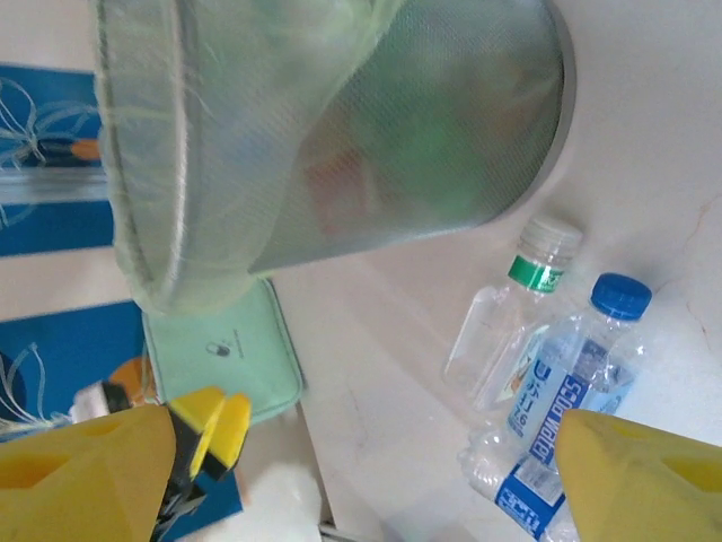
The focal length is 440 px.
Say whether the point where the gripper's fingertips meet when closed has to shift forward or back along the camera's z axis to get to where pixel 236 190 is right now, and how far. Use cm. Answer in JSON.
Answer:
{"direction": "forward", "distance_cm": 9.3}

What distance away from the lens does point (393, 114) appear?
222 millimetres

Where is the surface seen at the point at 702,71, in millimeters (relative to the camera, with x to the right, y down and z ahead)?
(201, -117, 257)

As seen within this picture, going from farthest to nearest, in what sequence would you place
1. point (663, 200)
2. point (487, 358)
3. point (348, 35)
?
point (487, 358)
point (663, 200)
point (348, 35)

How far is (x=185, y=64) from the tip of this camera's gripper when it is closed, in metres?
0.135

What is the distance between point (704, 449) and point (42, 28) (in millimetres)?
720

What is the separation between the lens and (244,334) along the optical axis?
77.1 centimetres

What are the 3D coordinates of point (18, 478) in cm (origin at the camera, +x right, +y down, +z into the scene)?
(-5.5, 3.4, 7.1)

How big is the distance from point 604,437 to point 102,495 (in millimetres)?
85

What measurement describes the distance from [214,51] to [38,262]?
782mm

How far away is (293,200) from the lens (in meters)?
0.213

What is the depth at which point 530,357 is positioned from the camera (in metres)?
0.327

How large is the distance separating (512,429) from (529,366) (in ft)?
0.186

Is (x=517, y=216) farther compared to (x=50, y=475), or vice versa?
(x=517, y=216)

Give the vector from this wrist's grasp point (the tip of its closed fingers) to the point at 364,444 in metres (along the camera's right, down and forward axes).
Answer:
(0.008, 0.217, 0.547)

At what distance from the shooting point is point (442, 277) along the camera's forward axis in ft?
1.508

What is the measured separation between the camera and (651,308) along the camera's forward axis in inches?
11.69

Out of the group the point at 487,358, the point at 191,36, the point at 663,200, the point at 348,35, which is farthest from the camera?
the point at 487,358

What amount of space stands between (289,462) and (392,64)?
788mm

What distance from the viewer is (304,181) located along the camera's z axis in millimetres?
209

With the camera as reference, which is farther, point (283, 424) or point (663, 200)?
point (283, 424)

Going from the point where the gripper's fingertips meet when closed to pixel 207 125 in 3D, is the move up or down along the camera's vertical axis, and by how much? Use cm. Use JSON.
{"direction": "up", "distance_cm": 8.7}

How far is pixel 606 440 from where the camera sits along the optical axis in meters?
0.077

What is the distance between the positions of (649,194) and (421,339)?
0.277 meters

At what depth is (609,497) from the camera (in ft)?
0.249

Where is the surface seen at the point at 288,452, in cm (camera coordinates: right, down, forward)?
(-13.4, 34.5, 84.1)

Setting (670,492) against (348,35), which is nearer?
(670,492)
